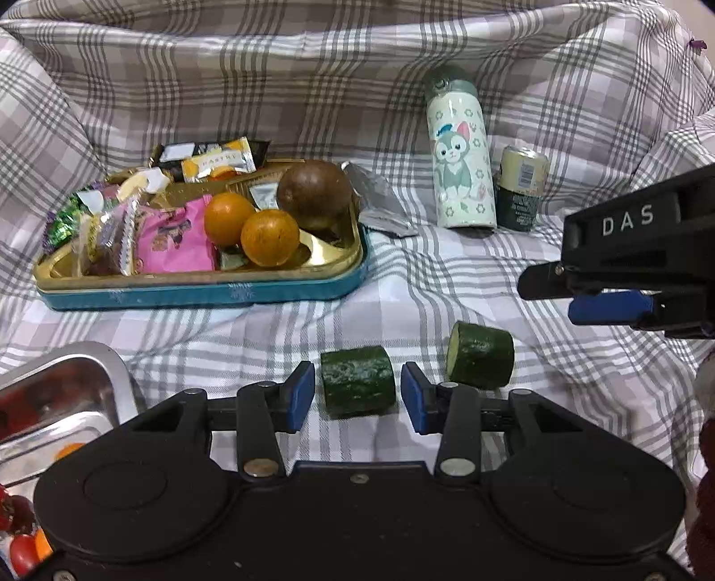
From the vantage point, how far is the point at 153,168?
272 mm

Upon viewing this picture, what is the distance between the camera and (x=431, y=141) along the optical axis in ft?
1.072

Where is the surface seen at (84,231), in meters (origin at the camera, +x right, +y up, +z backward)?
(-0.215, 0.046, -0.190)

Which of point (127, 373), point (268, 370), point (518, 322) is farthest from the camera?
point (518, 322)

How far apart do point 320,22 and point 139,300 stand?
0.321 m

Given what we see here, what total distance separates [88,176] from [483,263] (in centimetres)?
44.6

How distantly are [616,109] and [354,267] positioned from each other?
1.210 feet

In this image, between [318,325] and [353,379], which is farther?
[318,325]

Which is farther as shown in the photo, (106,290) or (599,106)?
(599,106)

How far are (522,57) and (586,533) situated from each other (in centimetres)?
42.5

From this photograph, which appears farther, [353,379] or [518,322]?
[518,322]

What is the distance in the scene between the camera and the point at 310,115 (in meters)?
0.352

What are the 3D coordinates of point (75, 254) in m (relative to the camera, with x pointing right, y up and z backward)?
(-0.233, 0.029, -0.196)

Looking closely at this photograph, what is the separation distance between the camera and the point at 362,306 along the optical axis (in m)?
0.213

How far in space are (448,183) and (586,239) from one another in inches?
9.24

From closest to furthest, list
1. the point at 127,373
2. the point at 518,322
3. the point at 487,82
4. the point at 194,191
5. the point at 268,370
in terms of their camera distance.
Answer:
the point at 127,373 < the point at 268,370 < the point at 518,322 < the point at 194,191 < the point at 487,82

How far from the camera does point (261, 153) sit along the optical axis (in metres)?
0.333

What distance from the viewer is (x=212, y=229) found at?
7.99 inches

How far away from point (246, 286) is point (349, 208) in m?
0.107

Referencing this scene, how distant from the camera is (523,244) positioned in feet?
1.038

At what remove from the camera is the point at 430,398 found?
0.103m

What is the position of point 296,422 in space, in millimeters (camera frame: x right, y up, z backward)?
(-21, -43, -101)

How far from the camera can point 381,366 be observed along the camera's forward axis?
162 millimetres
